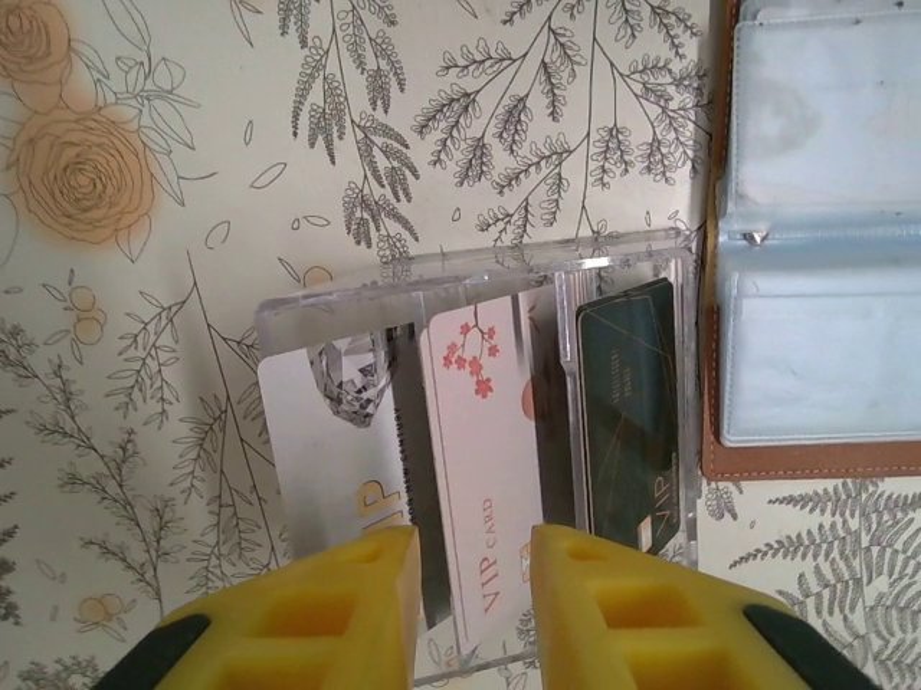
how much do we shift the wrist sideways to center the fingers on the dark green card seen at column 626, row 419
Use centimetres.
4.3 cm to the right
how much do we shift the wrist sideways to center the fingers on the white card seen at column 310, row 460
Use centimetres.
3.7 cm to the left
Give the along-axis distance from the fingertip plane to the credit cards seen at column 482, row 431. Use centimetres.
Roughly 4.7 cm
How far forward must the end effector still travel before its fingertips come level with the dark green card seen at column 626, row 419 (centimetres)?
Roughly 6.2 cm
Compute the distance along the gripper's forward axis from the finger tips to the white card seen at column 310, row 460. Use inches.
Roughly 1.3 in
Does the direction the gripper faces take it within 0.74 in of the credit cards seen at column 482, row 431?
Yep
